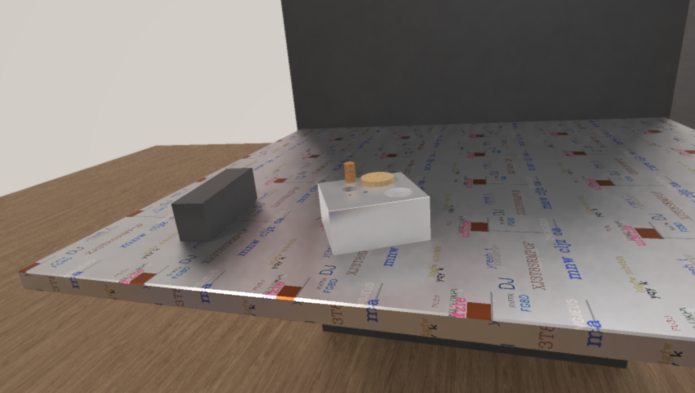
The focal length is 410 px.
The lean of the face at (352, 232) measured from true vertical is 0°.
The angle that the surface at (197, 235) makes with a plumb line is 0°.
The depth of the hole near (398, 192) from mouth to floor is 0.6 centimetres.
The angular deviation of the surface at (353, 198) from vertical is 90°.
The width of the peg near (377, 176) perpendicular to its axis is 4.8 centimetres.
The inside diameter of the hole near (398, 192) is 3.9 centimetres.
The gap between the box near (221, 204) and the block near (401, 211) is 14.8 centimetres.
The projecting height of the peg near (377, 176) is 0.8 centimetres.
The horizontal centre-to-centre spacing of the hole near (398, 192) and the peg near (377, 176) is 5.8 centimetres.
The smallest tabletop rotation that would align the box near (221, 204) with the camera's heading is 12°.
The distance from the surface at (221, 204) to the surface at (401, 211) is 28.2 centimetres.
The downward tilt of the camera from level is 19°.
